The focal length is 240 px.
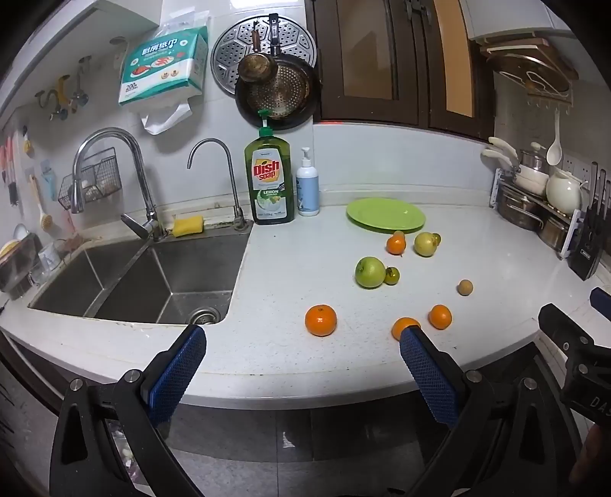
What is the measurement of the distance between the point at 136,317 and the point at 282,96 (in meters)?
0.70

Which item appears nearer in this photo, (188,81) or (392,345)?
(392,345)

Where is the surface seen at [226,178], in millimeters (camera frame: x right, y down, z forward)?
(-229, -244, 650)

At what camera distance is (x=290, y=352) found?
278 mm

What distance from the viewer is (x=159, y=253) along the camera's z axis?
62.7 cm

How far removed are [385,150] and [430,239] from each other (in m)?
0.36

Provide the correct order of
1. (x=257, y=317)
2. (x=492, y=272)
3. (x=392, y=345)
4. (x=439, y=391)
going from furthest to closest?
(x=492, y=272)
(x=257, y=317)
(x=392, y=345)
(x=439, y=391)

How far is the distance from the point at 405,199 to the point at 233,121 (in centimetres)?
58.4

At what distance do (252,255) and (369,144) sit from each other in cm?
47.0

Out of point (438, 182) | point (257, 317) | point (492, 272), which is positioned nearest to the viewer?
point (257, 317)

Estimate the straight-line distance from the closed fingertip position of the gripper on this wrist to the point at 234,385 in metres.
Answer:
0.17

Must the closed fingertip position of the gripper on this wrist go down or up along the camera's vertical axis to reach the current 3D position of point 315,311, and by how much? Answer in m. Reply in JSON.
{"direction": "down", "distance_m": 0.030}

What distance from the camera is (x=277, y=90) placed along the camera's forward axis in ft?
1.59

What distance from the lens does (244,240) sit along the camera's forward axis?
0.62 metres

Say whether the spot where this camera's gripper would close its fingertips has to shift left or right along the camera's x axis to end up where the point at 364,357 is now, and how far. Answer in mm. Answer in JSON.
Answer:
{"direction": "right", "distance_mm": 76}

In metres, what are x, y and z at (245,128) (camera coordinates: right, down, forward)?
(-0.160, -0.370, 0.573)

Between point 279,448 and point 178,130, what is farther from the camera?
point 279,448

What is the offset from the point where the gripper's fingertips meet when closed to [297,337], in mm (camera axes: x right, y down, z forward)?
(-6, 67, 168)

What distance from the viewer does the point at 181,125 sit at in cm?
54.3

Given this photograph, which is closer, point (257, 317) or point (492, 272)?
point (257, 317)

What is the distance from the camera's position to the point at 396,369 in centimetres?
24.3

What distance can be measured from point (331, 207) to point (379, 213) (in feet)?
0.50

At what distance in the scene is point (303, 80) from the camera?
0.47 m

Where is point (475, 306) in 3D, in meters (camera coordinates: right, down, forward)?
(0.289, 0.077, 0.309)

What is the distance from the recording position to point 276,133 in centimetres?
59.0

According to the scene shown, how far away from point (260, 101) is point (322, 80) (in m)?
0.22

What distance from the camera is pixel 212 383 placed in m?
0.24
